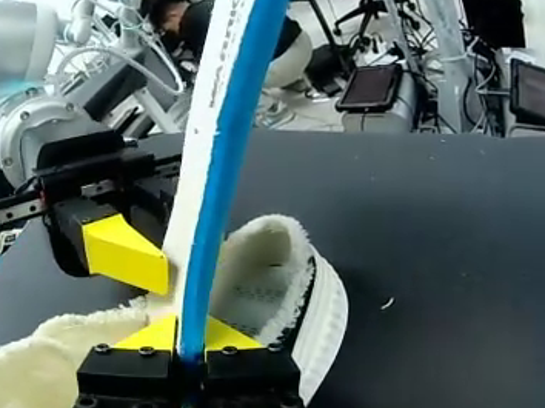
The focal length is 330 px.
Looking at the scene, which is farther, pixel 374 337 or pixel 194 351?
pixel 374 337

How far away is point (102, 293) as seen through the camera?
26.4 cm

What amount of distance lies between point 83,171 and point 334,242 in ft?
0.53

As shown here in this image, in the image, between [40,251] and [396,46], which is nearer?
[40,251]

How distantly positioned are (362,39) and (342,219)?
84.10 inches

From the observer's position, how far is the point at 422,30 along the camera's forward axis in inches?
72.91

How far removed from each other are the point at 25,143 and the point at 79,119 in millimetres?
54

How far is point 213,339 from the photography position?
9.5 centimetres

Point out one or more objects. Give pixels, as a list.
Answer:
- insole (227, 102)

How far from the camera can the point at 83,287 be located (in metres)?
0.28

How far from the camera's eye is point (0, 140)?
0.655 ft

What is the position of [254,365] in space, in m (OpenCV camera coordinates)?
(-0.003, 0.043, 0.080)

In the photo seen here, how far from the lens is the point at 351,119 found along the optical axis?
40.01 inches

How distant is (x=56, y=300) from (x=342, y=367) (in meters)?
0.30

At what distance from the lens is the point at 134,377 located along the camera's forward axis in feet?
0.22

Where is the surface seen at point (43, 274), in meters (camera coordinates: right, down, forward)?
(-0.289, 0.095, 0.338)

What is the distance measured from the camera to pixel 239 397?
2.90 inches

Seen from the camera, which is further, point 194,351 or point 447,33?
point 447,33
